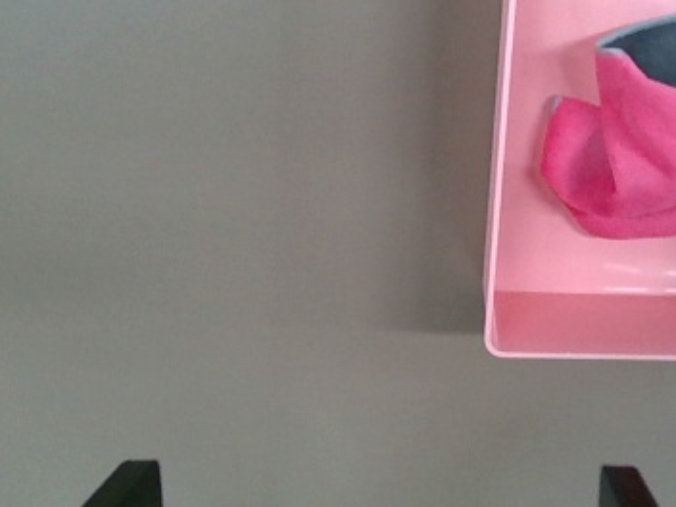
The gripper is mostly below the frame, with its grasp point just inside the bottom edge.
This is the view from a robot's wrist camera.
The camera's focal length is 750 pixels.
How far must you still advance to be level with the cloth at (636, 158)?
0.392 m forward.
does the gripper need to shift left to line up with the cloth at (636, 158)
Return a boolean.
False
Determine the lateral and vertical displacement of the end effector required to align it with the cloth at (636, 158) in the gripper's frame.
0.162 m right, 0.054 m up.
